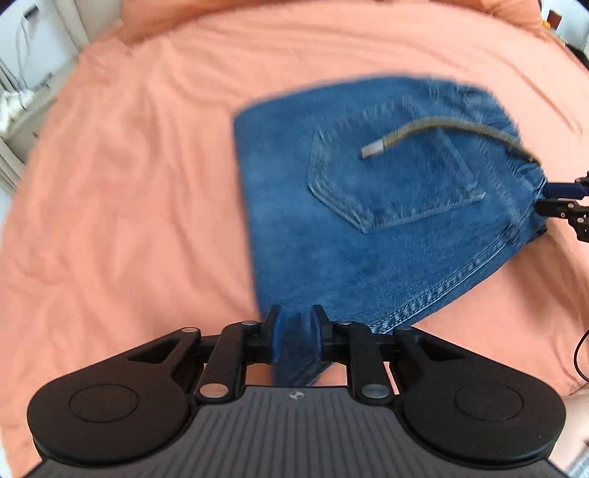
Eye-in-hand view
As far as I can tell, point (x=252, y=307) is 203 mm from the camera.
Point (x=424, y=237) is at a depth of 194 mm.
Comparing point (x=148, y=83) with point (x=302, y=201), the object at greater depth is point (x=148, y=83).
Of point (x=120, y=364) and point (x=462, y=99), the more remote from the camera is point (x=462, y=99).
Point (x=207, y=199) has a depth from the camera of 248 mm.
